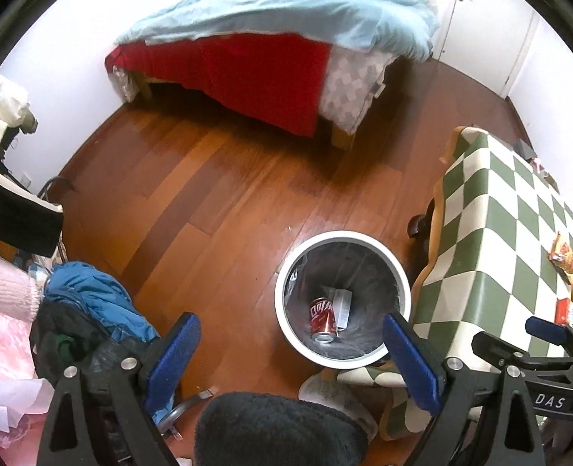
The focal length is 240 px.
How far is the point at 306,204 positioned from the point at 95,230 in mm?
899

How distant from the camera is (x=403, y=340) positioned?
89 millimetres

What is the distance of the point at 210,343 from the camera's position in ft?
1.95

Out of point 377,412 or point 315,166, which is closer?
point 377,412

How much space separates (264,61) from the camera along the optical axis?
63.3 cm

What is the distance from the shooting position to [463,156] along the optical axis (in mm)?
406

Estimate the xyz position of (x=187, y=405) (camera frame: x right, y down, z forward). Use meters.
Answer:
(-0.251, 0.425, 0.437)

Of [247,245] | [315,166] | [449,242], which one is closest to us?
[449,242]

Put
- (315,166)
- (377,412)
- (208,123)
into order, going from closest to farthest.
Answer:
(377,412), (315,166), (208,123)

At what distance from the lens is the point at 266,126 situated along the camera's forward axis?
38.11 inches

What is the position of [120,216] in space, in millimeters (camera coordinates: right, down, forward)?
(-683, -78, 801)

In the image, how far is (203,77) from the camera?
0.80 meters

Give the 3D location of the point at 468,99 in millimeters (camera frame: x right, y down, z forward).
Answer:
(1418, -1082, 1224)

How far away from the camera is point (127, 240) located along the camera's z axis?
0.75 metres

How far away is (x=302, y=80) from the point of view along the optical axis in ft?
2.09

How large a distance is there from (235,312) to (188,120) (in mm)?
960

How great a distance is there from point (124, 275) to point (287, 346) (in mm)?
610

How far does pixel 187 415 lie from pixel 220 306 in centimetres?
35.9

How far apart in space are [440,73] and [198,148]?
207.8 cm

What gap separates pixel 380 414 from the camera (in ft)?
1.55

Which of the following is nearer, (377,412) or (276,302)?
(276,302)

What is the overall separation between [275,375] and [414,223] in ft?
2.07
